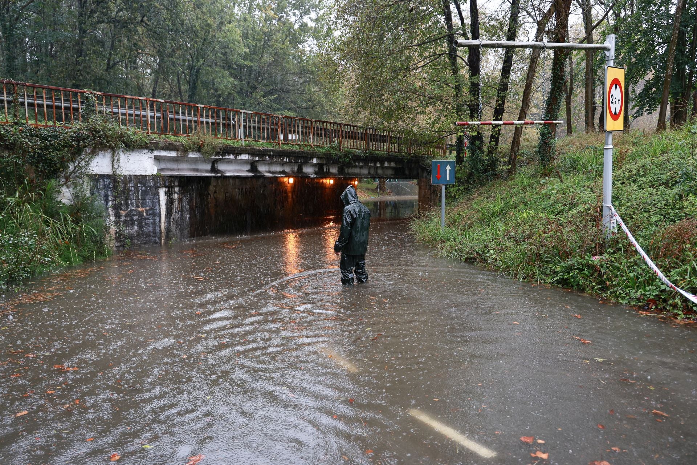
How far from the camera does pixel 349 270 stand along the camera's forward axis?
897 cm

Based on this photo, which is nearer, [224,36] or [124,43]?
[124,43]

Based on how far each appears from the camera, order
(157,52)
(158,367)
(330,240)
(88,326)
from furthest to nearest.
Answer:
1. (157,52)
2. (330,240)
3. (88,326)
4. (158,367)

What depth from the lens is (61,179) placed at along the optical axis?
12391 mm

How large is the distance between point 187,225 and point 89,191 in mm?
3603

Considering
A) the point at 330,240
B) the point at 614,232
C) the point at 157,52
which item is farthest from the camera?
the point at 157,52

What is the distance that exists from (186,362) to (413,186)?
51342 millimetres

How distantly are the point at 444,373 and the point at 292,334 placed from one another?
2.16m

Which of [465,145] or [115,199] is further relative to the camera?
[465,145]

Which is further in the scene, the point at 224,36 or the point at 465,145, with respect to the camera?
the point at 224,36

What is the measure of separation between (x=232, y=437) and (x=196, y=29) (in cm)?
2603

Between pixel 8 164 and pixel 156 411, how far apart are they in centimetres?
1016

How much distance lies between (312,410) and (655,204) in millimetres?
8074

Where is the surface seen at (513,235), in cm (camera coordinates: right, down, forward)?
(377, 8, 1080)

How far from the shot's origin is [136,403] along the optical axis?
4250 mm

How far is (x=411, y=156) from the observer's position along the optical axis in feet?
79.6

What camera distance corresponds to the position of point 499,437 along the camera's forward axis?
355 centimetres

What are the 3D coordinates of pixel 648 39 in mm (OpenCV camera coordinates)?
(11880, -7645, 18656)

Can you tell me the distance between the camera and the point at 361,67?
17.2 meters

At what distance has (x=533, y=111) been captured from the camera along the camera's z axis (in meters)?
50.0

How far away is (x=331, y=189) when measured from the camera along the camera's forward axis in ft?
84.2

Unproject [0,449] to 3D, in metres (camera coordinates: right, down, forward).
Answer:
(-2.60, 1.62, 3.52)

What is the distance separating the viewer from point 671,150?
1128 centimetres
